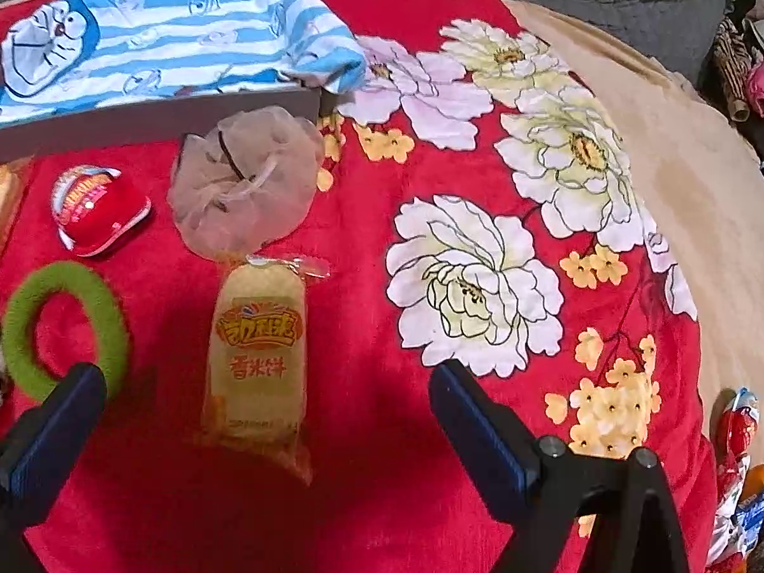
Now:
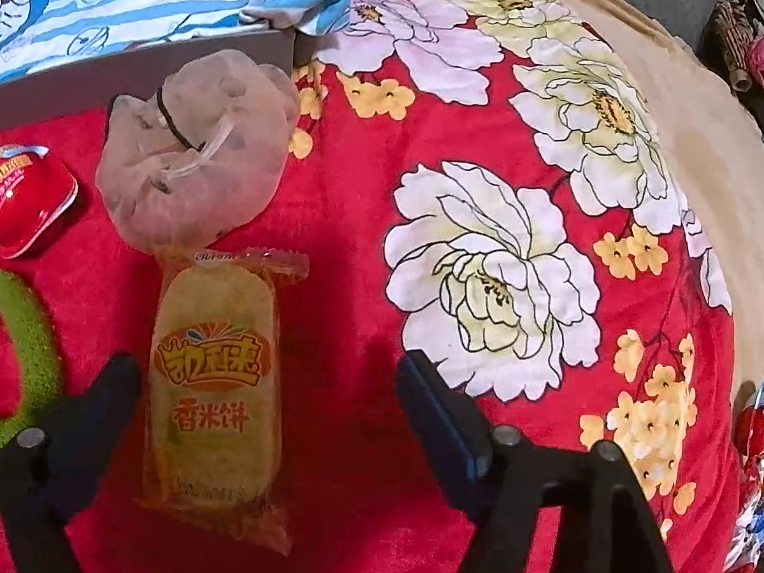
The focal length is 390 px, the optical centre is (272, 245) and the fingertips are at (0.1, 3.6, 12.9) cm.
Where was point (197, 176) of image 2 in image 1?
[248, 200]
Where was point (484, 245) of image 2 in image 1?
[464, 259]
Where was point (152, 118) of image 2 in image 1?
[217, 155]
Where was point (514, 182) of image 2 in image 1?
[492, 211]
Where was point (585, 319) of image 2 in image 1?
[549, 318]
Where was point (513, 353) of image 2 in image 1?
[485, 340]
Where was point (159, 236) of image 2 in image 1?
[217, 244]
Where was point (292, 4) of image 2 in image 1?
[320, 69]
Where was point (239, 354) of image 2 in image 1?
[280, 324]
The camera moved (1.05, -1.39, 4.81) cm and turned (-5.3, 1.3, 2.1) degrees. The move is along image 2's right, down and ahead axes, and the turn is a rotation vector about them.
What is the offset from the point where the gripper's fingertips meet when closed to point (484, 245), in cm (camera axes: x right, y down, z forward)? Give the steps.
Match in image 1: (464, 259)
Lens distortion: significant, but it mostly cancels in the depth
With the camera's turn undone = (464, 259) rotated by (5.3, -1.3, -2.1) degrees = (453, 216)
Disparity in x = 453 − 484 = -31 px
Pixels from centre = 453 − 272 = 181 px
Depth = (focal length × move right − pixels from centre × move ahead) ÷ disparity = (390 × 1.05 − 181 × 4.81) ÷ (-31) = (409.5 − 870.61) ÷ (-31) = -461.11 ÷ (-31) = 14.9 cm
Right of the camera ≈ 9.1 cm
Down from the camera ≈ 0.0 cm
From the fingertips = (right, down, depth) − fingertips = (9.1, 0.0, 14.9) − (0.1, 3.6, 12.9) = (9.0, -3.6, 2.0) cm
Between the fingers? no
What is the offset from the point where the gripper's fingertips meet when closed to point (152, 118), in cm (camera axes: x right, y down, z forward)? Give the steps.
Match in image 1: (217, 155)
Lens distortion: too large to triangulate
Estimated depth ≈ 14.1 cm
Right of the camera ≈ -4.6 cm
Down from the camera ≈ -4.9 cm
From the fingertips = (right, down, depth) − fingertips = (-4.6, -4.9, 14.1) − (0.1, 3.6, 12.9) = (-4.7, -8.5, 1.2) cm
Between the fingers? no
